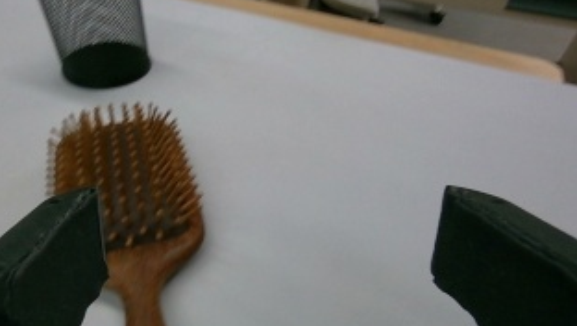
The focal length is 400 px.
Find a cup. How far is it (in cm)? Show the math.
Location: (95, 21)
Opposite edges: (49, 25), (141, 14)
Apparent size = sqrt((141 - 49)^2 + (25 - 14)^2) = 93 px
Actual size ≈ 7.4 cm
Depth = focal length * actual size / apparent size = 400 * 7.4 / 93 = 31.8 cm
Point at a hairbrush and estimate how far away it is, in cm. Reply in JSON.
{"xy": [126, 199], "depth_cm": 22.4}
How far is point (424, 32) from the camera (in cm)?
180.3
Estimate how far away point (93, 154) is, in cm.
24.7
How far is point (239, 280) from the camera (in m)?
0.214
